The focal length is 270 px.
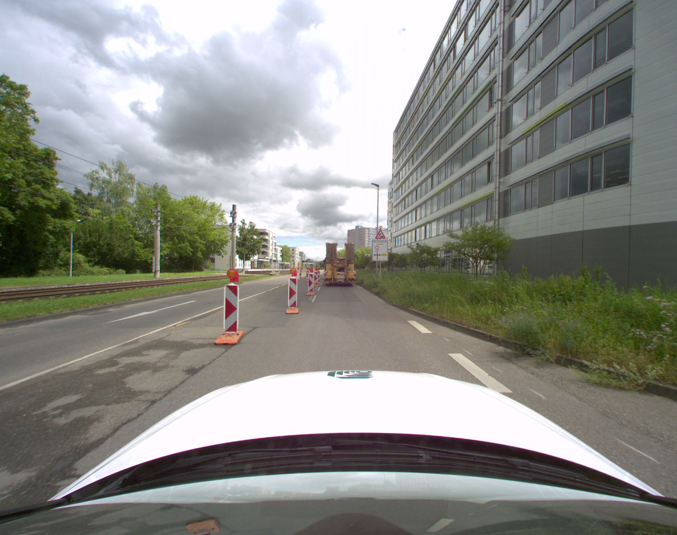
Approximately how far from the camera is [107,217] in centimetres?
4459

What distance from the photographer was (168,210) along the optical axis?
159 feet

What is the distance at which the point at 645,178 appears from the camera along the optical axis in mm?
12366

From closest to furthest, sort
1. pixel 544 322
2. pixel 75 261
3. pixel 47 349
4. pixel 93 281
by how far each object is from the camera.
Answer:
pixel 544 322, pixel 47 349, pixel 93 281, pixel 75 261

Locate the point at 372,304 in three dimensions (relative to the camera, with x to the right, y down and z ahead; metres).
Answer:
(1.42, 1.52, 11.29)

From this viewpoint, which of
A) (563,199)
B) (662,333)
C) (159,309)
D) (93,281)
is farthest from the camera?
(93,281)

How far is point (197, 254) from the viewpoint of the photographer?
192 ft

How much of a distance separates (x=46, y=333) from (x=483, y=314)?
33.4 feet

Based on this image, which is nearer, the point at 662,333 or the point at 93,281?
the point at 662,333

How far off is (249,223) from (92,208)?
3289cm

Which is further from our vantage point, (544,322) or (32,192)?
(32,192)

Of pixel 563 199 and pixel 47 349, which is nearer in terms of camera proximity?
pixel 47 349

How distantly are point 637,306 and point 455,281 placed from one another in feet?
19.7

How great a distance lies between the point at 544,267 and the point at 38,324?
77.2ft

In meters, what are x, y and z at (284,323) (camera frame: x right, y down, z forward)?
(-1.47, 1.53, 7.66)

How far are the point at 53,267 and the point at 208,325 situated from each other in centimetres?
3803

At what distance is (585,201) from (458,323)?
14.4 meters

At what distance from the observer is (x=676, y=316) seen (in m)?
3.85

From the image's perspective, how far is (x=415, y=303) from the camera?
9.47 m

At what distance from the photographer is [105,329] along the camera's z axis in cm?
681

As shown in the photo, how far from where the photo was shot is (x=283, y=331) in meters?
6.53

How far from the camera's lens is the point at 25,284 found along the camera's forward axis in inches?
713

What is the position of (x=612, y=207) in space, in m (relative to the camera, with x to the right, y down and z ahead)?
(14.00, -3.02, 13.50)
